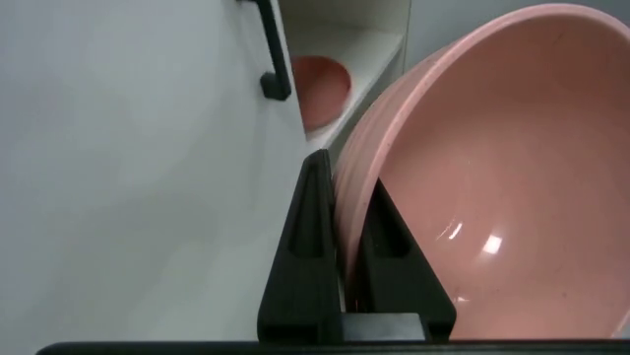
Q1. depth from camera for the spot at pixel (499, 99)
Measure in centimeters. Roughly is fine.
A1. 14

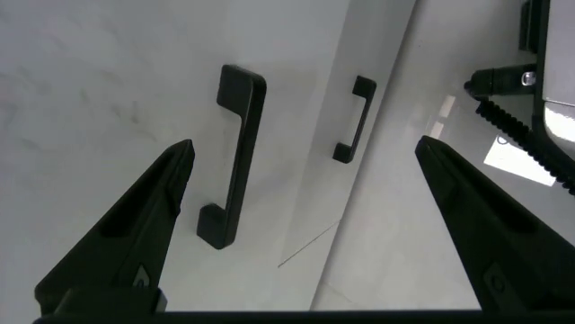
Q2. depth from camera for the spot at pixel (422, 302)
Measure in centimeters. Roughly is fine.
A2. 56

